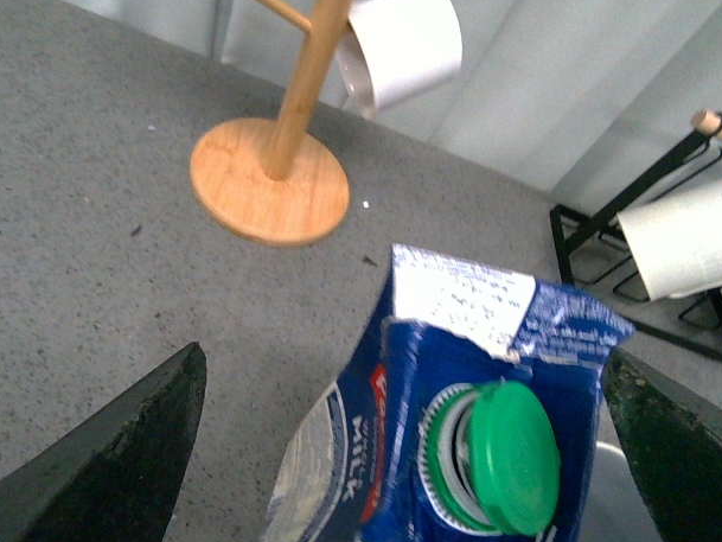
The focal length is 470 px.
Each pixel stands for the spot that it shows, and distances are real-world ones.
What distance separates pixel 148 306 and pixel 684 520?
28.4 cm

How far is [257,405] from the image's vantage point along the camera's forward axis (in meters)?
0.284

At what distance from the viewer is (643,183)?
1.347 ft

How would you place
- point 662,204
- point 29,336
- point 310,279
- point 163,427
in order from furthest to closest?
point 662,204, point 310,279, point 29,336, point 163,427

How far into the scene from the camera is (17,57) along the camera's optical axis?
0.362 m

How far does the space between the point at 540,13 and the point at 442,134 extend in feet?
0.468

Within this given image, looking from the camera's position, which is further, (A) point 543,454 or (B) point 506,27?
(B) point 506,27

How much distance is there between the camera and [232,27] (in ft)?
1.382

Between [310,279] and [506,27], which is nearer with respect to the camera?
[310,279]

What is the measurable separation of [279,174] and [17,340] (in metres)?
0.205

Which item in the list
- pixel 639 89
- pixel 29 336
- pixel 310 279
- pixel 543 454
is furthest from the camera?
pixel 639 89

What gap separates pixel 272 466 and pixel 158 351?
0.095 m

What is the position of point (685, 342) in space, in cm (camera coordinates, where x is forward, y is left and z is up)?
(47.8, -32.9, -7.2)

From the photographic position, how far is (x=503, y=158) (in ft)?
1.713

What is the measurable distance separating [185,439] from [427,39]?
10.82 inches

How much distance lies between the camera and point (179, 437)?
3.42 inches

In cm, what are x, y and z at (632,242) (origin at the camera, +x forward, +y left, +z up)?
(39.3, -22.5, 2.4)

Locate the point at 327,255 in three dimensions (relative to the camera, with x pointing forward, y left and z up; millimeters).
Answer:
(371, 26, 12)

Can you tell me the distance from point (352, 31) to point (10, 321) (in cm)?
26.0

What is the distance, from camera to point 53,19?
1.314ft

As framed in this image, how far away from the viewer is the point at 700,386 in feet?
1.491

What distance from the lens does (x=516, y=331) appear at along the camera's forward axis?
4.49 inches

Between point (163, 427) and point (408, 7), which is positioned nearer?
point (163, 427)
